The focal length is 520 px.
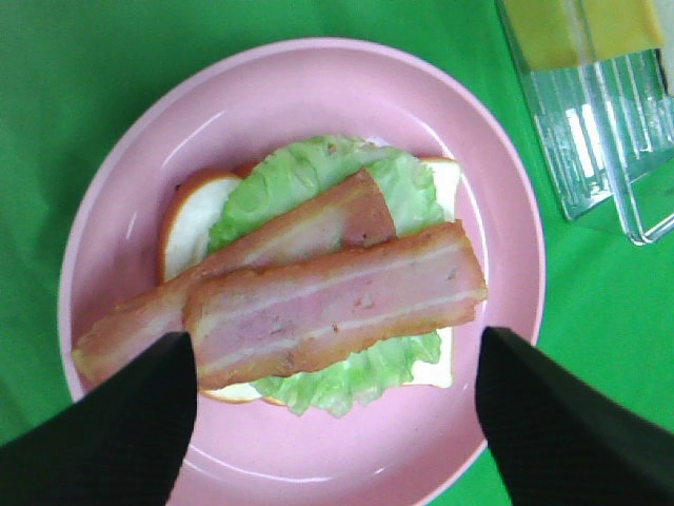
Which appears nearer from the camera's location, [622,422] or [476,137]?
[622,422]

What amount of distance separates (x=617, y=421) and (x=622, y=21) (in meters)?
0.186

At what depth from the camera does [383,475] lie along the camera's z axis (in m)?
0.247

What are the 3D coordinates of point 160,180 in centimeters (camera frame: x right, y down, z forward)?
(-6.6, -1.8, 19.6)

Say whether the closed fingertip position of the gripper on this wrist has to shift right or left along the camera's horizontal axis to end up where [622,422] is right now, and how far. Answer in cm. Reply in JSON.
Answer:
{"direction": "right", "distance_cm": 4.3}

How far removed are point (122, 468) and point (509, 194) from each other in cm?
20.8

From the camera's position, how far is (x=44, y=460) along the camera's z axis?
0.070 metres

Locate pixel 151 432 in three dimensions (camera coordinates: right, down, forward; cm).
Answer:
(-3.3, 3.6, 9.4)

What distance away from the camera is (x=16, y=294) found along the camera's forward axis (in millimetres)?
194

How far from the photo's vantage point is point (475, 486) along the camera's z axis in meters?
0.287

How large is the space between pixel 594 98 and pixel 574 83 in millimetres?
56

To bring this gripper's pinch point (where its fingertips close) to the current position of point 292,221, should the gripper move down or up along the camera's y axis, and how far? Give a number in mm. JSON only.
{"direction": "up", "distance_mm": 35}

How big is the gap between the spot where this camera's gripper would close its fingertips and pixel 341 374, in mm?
102

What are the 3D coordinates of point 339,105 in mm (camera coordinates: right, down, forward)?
(2, -53, 221)

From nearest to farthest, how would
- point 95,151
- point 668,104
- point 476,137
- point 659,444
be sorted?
point 659,444 < point 95,151 < point 476,137 < point 668,104

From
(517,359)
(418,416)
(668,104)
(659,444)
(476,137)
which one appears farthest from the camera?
(668,104)

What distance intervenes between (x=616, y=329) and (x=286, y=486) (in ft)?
0.719

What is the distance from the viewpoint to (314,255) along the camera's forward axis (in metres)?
0.203

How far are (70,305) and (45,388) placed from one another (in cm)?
4.9

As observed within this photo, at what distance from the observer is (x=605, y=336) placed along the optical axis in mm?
317

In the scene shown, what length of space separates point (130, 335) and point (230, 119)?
8.8 cm

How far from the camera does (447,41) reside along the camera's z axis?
10.04 inches

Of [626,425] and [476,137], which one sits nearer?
[626,425]

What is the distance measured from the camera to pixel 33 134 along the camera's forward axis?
19.1 centimetres

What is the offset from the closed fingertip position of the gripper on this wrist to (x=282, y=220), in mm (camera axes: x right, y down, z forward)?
(-20, -35, 78)

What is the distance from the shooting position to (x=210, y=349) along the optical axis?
0.622 feet

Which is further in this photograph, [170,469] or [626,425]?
[170,469]
